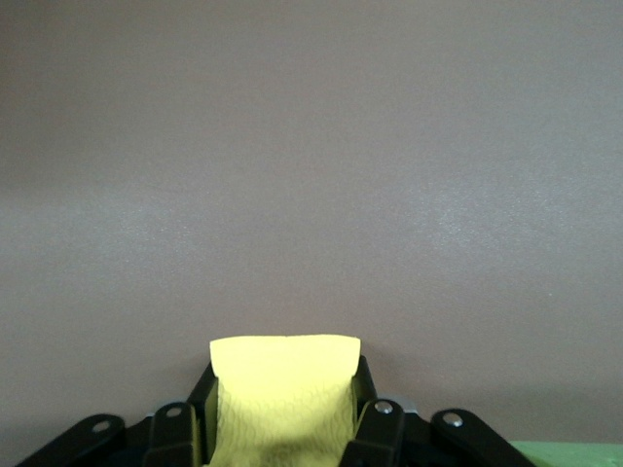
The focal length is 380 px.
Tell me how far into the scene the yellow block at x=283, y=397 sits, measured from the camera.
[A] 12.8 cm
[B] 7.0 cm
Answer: [A]
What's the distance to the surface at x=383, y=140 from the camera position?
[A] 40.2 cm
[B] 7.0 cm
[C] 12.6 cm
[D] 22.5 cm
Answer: [D]
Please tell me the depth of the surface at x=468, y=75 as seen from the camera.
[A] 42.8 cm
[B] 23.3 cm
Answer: [B]
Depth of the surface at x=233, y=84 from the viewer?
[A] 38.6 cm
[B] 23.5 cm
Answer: [B]
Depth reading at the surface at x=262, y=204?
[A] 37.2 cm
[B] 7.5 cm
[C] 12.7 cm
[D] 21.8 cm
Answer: [D]
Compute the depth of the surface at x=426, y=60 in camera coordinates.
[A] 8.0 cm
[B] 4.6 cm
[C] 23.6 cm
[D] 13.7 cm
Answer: [C]
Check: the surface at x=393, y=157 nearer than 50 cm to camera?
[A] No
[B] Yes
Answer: [B]
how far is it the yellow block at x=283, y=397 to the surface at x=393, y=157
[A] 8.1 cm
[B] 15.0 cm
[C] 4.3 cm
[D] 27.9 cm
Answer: [B]
